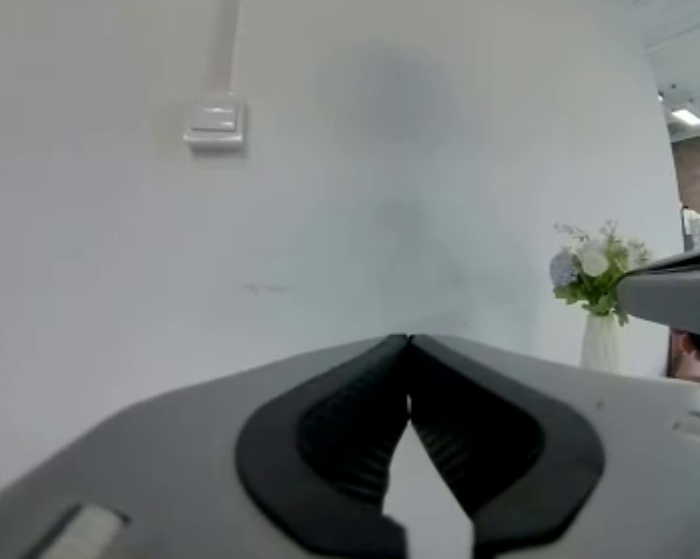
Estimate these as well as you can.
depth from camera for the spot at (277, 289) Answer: 20.0 inches
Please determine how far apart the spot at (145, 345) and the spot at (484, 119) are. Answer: 31.3 inches
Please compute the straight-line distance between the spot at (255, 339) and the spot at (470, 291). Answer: 16.5 inches
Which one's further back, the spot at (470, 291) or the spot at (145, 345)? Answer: the spot at (470, 291)
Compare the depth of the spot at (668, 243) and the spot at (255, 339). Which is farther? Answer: the spot at (668, 243)
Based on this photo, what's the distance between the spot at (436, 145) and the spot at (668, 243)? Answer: 52.1 inches
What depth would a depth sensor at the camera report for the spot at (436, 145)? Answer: 21.6 inches
